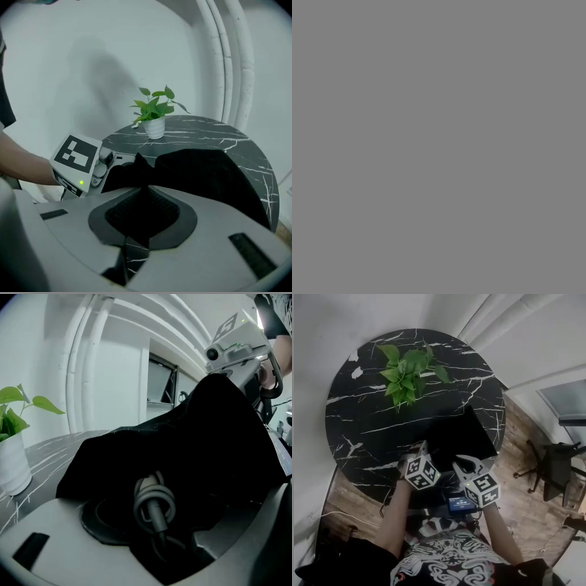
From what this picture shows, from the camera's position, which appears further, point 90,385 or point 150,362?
point 150,362

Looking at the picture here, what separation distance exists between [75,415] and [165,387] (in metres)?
1.750

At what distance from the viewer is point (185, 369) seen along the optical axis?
146.0 centimetres

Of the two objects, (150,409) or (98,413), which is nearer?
(98,413)

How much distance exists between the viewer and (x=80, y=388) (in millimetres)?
470

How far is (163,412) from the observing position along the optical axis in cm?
167.4

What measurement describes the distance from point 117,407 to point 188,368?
1830 mm

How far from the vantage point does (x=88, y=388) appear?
48.4 cm

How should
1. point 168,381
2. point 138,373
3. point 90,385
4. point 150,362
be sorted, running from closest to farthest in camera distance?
point 90,385, point 138,373, point 150,362, point 168,381

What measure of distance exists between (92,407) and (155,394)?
4.666ft

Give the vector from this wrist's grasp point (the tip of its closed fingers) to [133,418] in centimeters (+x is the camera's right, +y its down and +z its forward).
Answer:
(-16.0, -30.6, 89.2)

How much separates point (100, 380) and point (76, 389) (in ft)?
0.866

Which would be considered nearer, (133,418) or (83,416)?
(83,416)

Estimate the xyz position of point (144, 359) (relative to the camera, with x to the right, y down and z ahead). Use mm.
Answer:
(-29, -952, 795)

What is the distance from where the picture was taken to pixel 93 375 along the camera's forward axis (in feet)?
1.572

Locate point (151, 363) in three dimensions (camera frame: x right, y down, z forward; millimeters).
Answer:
(73, -1256, 1130)

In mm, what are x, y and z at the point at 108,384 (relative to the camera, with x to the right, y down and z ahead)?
(-356, -521, 698)

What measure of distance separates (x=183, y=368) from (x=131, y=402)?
1.584 meters

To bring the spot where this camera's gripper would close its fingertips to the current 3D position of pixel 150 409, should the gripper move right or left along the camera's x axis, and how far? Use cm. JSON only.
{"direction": "right", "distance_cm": 6.9}

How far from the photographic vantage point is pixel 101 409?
73.0 centimetres

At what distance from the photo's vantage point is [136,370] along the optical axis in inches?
31.75

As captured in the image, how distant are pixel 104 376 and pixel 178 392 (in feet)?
4.908

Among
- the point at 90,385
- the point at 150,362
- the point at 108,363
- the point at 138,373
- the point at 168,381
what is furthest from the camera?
the point at 168,381

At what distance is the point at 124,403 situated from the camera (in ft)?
2.840

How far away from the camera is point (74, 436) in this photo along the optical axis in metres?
0.341

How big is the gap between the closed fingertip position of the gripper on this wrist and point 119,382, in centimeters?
94.4
